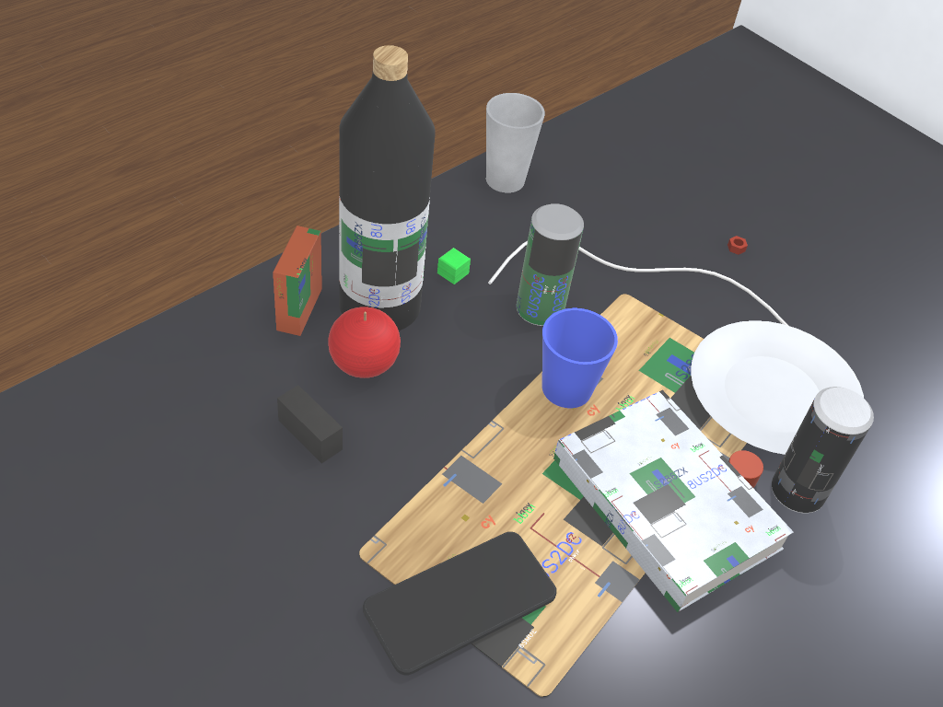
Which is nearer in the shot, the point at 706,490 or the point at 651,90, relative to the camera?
the point at 706,490

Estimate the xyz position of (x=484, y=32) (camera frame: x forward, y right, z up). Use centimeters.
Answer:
(262.8, 3.2, 77.9)

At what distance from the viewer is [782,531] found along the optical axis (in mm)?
984

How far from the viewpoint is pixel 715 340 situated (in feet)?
3.791

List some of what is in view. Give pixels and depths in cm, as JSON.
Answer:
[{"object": "phone", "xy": [458, 602], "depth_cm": 93.1}, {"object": "box", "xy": [297, 280], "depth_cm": 106.6}]

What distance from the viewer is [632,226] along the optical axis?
1.293m

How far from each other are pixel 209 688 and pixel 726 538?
1.519ft

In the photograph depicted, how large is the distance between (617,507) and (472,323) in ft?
0.921

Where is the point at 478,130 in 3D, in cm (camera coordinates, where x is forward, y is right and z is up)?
(237.1, 1.5, 48.9)

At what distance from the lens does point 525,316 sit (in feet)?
3.818

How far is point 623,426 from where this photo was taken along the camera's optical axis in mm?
1048

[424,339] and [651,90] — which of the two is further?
[651,90]

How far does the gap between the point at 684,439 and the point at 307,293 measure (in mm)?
408

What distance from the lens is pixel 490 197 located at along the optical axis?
1303 mm

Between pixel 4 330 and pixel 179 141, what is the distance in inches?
23.15

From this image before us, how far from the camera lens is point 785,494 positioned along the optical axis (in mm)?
1028

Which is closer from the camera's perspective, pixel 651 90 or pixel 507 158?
pixel 507 158

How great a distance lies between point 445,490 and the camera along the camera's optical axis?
1016 millimetres
